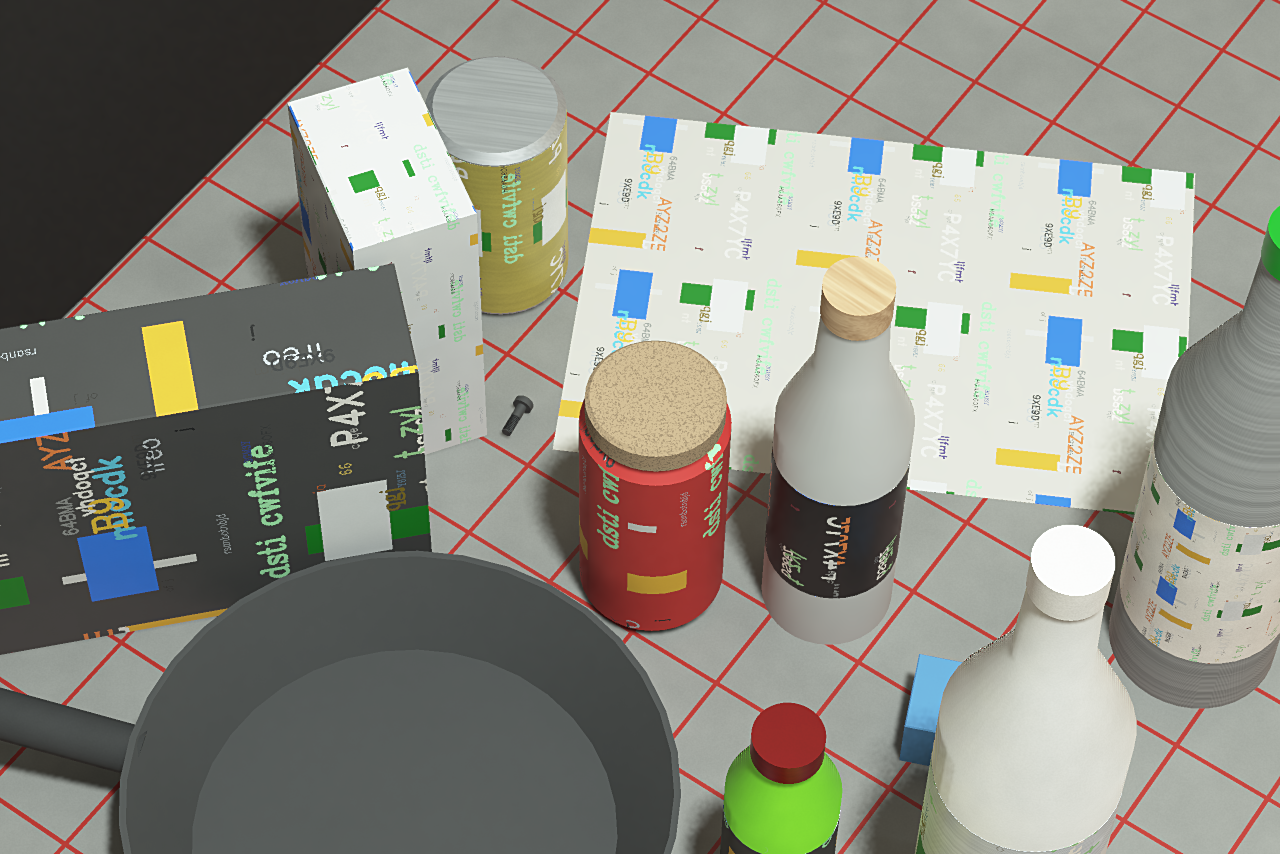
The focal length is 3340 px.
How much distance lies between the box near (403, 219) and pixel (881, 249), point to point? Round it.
roughly 1 ft
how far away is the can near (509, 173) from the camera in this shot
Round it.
roughly 5 ft
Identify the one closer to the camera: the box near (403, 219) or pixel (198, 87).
the box near (403, 219)
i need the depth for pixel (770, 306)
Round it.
roughly 5 ft
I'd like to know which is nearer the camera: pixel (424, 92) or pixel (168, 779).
pixel (168, 779)
